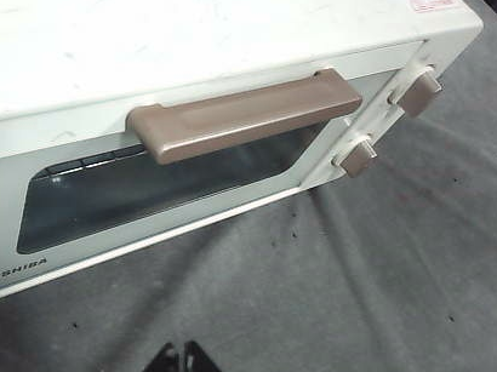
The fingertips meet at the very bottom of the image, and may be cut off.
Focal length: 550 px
Q1. How much reach is still needed along the approach axis to get level with the handle at column 188, row 130 (millimeters)?
A1. 141 millimeters

Q2. From the wrist cam's point of view, where is the handle at column 188, row 130 relative to the gripper's aim, horizontally and vertically (millimeters)?
A2. Right: 2 millimeters, then up: 25 millimeters

